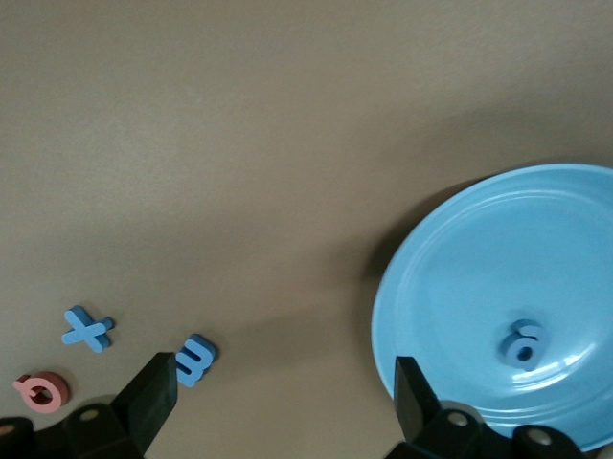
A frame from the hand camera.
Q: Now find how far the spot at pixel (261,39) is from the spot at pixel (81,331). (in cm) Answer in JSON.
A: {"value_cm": 23.4}
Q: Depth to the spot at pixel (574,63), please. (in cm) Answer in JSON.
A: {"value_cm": 20.6}
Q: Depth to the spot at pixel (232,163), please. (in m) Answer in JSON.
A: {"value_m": 0.235}
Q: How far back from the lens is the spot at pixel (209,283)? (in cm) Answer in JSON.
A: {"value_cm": 25.7}
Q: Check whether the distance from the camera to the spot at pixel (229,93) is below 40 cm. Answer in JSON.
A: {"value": true}
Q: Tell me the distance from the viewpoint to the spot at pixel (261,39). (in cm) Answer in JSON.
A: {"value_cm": 21.5}
